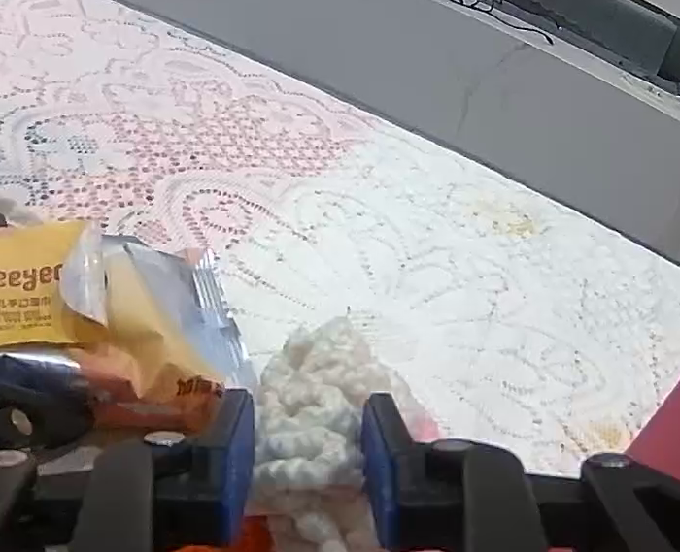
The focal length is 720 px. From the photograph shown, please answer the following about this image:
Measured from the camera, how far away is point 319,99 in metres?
0.492

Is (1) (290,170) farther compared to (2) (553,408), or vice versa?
(1) (290,170)

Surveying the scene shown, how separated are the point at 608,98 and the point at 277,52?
771mm

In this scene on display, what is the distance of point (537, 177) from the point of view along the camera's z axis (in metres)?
1.580

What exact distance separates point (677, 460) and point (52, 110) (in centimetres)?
34.4

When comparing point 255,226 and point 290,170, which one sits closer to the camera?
point 255,226

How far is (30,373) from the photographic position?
0.579 ft

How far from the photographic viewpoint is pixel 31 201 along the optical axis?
0.967 ft

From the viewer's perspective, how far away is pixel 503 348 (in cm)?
32.6

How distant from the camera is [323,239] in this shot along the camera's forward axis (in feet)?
1.148

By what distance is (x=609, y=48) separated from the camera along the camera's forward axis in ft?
5.384

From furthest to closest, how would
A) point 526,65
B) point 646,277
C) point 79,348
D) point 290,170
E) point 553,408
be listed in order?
1. point 526,65
2. point 646,277
3. point 290,170
4. point 553,408
5. point 79,348

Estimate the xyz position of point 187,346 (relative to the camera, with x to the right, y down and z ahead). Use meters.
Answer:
(-0.042, 0.020, 0.199)

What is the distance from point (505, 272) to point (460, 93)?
125.3cm

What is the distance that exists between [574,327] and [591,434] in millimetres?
79

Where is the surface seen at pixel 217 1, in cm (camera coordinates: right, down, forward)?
(-29.6, -66.6, 166.4)

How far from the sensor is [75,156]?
332 millimetres

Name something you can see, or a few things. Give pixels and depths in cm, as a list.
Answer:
- pack [51,303]: 18.8 cm
